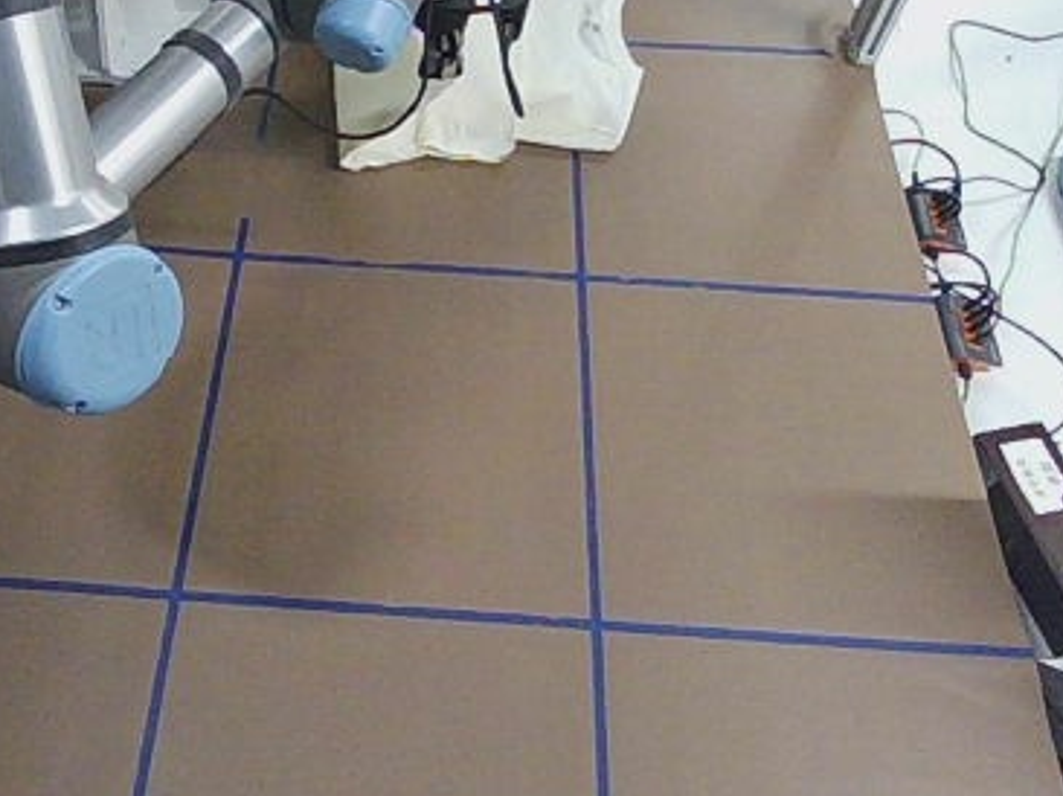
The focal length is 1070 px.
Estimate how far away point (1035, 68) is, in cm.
157.9
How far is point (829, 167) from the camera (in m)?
1.33
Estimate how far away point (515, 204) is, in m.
1.30
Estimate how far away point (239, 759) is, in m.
0.94
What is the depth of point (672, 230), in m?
1.28
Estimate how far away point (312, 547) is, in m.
1.05
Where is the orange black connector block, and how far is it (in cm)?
(936, 213), 137.5 cm
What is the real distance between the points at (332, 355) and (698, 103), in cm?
60.8
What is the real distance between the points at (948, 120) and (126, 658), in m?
1.30
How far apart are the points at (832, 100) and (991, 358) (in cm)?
37.8
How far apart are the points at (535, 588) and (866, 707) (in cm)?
30.7
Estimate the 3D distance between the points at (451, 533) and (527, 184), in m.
0.46
